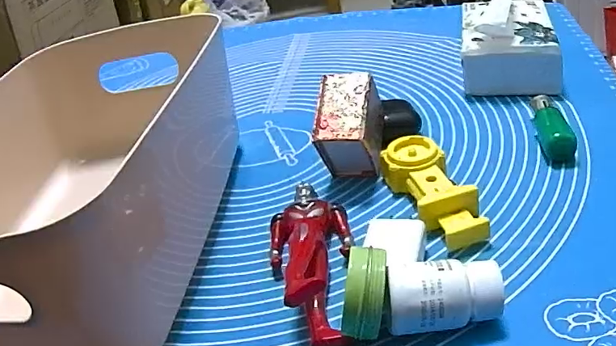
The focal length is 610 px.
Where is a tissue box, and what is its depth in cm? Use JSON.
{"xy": [512, 51], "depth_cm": 51.4}
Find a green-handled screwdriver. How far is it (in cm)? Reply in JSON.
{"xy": [552, 132], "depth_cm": 44.1}
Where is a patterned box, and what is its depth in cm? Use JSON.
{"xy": [348, 122], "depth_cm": 41.6}
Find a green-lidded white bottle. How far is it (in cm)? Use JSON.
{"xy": [431, 298], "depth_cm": 30.4}
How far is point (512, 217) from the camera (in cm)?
40.2
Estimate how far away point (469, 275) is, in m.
0.312
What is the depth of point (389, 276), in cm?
30.7
